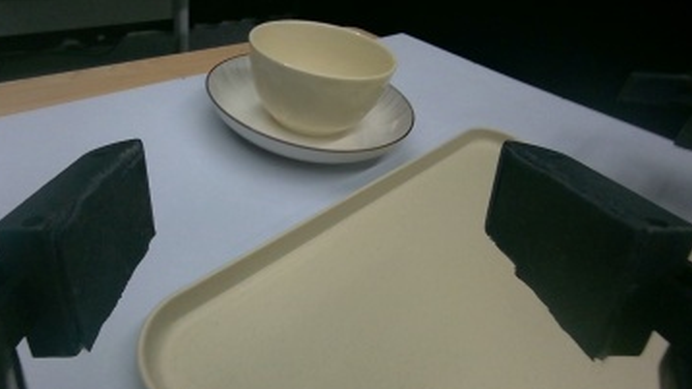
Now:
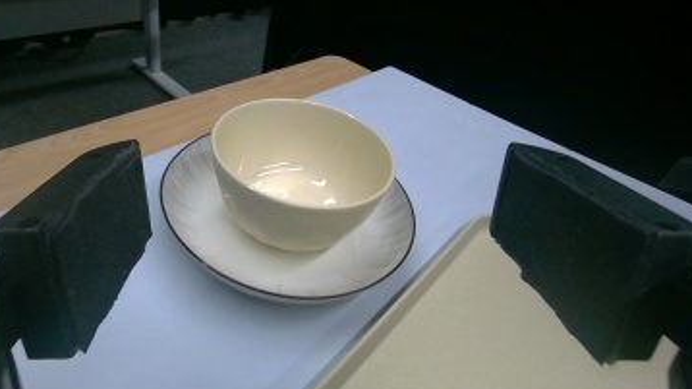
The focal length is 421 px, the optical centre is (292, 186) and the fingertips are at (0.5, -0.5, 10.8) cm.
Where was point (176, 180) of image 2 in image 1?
[218, 84]
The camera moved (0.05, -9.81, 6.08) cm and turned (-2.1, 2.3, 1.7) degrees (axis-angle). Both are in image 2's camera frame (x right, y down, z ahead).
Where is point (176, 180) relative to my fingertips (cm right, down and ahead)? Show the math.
Same point in image 1: (218, 84)
Lens distortion: small
Without the rotation = (218, 84) rotated by (2.1, -2.3, -1.7) degrees = (196, 69)
Parallax in y = 69 - 180 = -111 px
Pixels from centre = 69 - 186 = -117 px
Depth = (focal length · move down - pixels from centre · move ahead) / parallax = (421 · (-9.81) - (-117) · 6.08) / (-111) = (-4130.01 - (-711.36)) / (-111) = -3418.65 / (-111) = 30.8 cm
Right of the camera = (x - centre x) · depth / focal length = (176 - 292) · 30.8 / 421 = -8.5 cm
Down from the camera = (y - centre y) · depth / focal length = (180 - 186) · 30.8 / 421 = -0.4 cm
From the fingertips = (right, down, depth) - fingertips = (-8.5, -0.4, 30.8) - (0.5, -0.5, 10.8) = (-9.0, 0.1, 20.0) cm
Between the fingers? no
